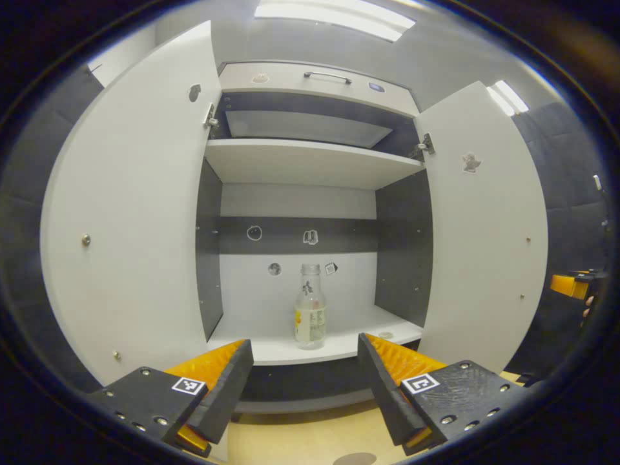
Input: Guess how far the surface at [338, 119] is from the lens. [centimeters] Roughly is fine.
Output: 48 cm.
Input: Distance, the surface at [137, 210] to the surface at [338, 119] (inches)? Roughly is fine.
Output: 21 in.
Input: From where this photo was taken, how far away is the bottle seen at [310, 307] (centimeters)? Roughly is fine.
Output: 38 cm.
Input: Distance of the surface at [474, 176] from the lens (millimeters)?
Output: 276 mm.
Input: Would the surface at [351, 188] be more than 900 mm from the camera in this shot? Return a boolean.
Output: False
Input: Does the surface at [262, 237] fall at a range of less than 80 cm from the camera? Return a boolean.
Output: True
